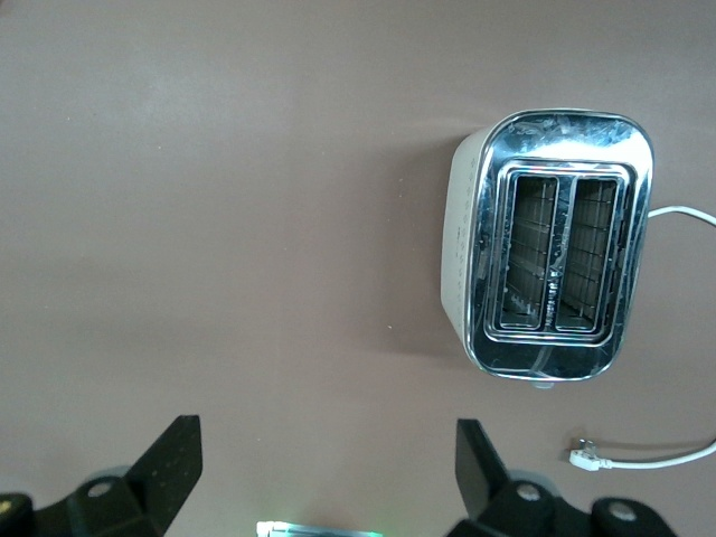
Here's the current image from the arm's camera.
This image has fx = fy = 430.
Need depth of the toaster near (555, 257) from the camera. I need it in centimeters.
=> 39.4 cm
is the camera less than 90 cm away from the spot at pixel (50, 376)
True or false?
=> True
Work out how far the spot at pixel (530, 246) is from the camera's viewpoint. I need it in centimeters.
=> 43.0 cm
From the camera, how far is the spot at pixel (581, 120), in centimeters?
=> 36.1 cm
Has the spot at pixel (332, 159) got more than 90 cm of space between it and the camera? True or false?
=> False
